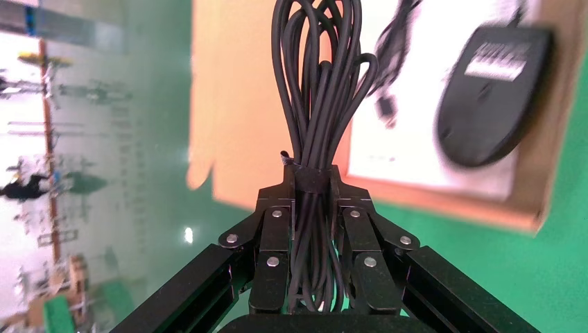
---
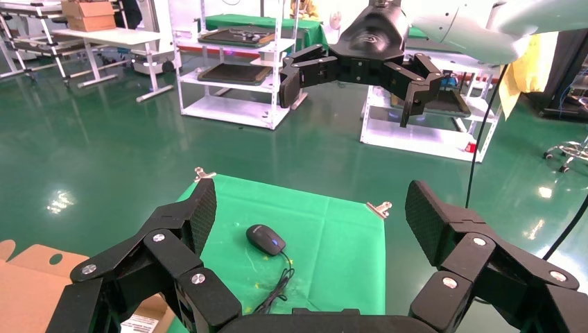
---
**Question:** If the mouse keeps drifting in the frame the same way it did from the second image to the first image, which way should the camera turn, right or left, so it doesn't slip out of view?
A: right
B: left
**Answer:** A

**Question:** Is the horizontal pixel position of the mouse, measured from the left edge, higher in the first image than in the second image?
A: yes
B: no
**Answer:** A

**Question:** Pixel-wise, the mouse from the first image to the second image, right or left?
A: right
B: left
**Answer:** B

